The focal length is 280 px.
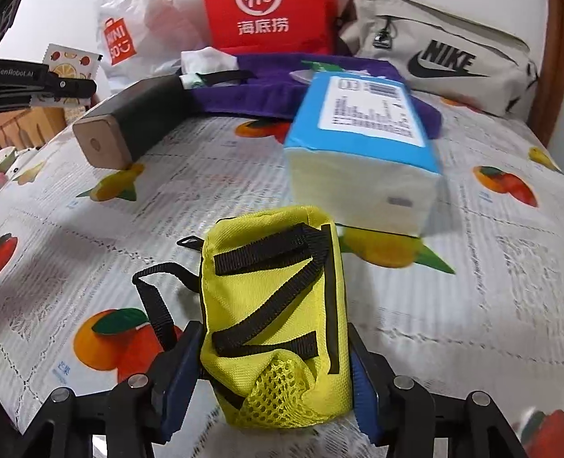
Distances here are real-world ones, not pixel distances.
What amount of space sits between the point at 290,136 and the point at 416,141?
0.07 m

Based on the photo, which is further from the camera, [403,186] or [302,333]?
[403,186]

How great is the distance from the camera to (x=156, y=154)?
0.27 m

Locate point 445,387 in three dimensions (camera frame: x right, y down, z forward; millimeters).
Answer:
(80, 73, 100)

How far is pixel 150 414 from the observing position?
0.06m

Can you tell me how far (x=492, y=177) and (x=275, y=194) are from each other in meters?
0.22

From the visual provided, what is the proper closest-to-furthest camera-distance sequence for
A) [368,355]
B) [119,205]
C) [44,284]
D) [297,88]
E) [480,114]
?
[368,355]
[44,284]
[119,205]
[297,88]
[480,114]

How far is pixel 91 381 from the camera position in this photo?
10.8cm

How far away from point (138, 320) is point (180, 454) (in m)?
0.08

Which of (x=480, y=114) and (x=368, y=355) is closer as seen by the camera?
(x=368, y=355)

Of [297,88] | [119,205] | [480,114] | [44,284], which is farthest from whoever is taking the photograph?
[480,114]

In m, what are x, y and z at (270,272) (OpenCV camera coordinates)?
(-0.005, 0.020, 0.124)

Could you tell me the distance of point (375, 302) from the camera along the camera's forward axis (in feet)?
0.45

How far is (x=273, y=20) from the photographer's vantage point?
15.31 inches

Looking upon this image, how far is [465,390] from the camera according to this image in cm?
9.7

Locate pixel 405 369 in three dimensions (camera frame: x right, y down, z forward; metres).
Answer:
(0.059, 0.064, 0.109)

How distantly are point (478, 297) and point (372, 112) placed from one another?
135mm

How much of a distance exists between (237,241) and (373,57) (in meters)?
0.43

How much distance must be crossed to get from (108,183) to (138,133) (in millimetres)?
60

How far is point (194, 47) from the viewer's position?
454 mm

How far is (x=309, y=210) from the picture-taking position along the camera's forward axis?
136 mm

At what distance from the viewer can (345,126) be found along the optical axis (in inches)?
6.07

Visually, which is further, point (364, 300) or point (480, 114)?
point (480, 114)
